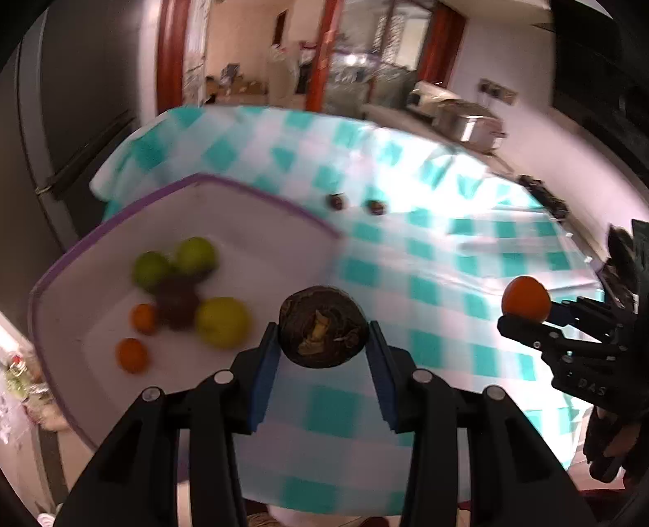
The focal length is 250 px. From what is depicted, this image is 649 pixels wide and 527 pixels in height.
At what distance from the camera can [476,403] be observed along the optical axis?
0.209 ft

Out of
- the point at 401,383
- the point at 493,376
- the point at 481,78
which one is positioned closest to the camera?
the point at 401,383

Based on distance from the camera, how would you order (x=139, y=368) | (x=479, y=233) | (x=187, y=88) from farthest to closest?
1. (x=187, y=88)
2. (x=479, y=233)
3. (x=139, y=368)

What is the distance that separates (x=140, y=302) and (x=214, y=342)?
0.491ft

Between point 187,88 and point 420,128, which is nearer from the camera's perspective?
point 420,128

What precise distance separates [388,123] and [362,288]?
0.947 meters

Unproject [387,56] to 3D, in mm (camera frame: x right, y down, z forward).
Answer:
(375, -1231, 1101)

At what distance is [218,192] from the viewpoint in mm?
334

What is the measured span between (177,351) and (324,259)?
0.213 m

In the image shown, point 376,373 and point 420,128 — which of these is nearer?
point 376,373

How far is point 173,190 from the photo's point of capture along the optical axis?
0.297m

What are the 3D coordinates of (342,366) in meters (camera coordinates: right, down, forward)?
(0.021, 0.123, 0.285)

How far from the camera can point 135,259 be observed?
0.932 ft

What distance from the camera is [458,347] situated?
329 millimetres

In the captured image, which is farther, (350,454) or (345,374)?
(345,374)

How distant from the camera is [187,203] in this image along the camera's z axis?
0.331m

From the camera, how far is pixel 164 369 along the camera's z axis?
23.2cm

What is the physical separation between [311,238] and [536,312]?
249 mm

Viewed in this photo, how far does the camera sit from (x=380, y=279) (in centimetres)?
39.8

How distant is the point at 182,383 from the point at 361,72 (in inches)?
63.21

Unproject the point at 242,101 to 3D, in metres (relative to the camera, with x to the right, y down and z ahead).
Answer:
(-1.450, -2.874, 3.663)

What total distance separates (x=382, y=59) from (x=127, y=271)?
5.154 ft

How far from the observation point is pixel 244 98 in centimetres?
382.5
